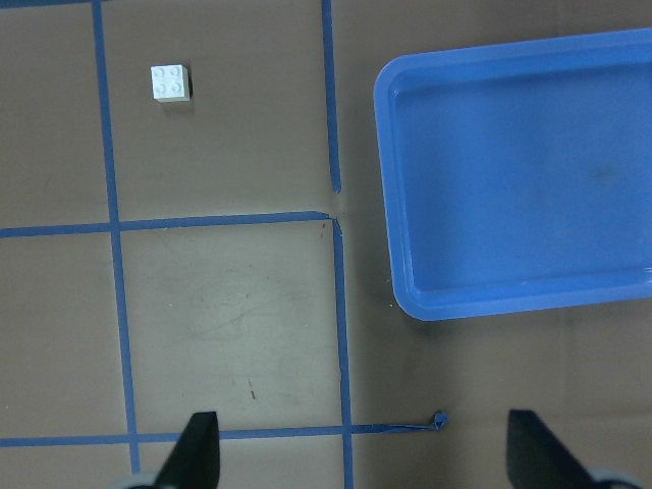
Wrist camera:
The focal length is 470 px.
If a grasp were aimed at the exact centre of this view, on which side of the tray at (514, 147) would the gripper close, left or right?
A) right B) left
B)
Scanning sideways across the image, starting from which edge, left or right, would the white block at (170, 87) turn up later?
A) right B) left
A)
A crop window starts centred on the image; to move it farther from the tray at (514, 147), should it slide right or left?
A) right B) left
B)
